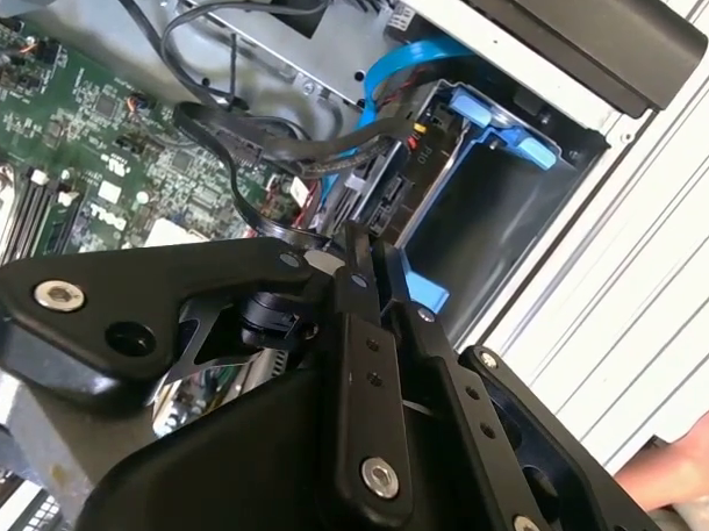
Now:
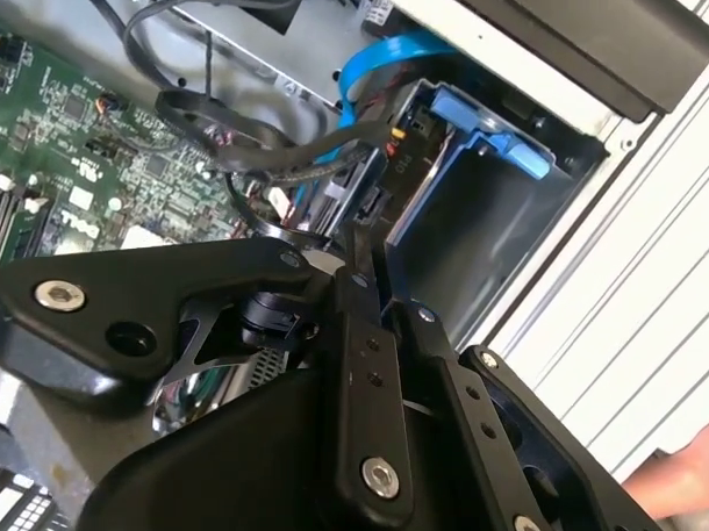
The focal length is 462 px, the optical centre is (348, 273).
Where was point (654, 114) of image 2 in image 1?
[650, 110]
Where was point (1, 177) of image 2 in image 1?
[37, 172]
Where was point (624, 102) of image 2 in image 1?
[623, 100]
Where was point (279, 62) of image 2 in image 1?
[305, 63]
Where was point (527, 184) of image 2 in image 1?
[534, 174]
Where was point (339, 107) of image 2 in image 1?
[361, 105]
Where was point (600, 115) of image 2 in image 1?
[602, 111]
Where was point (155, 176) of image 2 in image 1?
[180, 170]
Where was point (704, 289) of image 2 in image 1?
[701, 280]
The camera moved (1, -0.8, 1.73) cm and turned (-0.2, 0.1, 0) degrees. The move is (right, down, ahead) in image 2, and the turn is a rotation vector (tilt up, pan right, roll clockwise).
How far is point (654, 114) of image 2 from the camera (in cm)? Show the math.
In image 1: (650, 110)
Lens distortion: small
Without the rotation = (650, 110) rotated by (0.2, -0.1, 0) degrees = (649, 108)
Parallax in y = 108 - 114 = -6 px, too small to triangulate
Depth by eye ~ 14.9 cm
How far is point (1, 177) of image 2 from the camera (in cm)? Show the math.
In image 1: (37, 172)
Lens distortion: small
Without the rotation = (37, 172) rotated by (0.2, -0.1, 0) degrees = (36, 170)
Parallax in x = 36 - 1 = 35 px
Pixels from centre = 36 - 348 = -312 px
Depth = (focal length * move right - pixels from centre * move ahead) / parallax = (462 * 1 - (-312) * 1.73) / 35 = (462 - (-539.76)) / 35 = 1001.76 / 35 = 28.6 cm
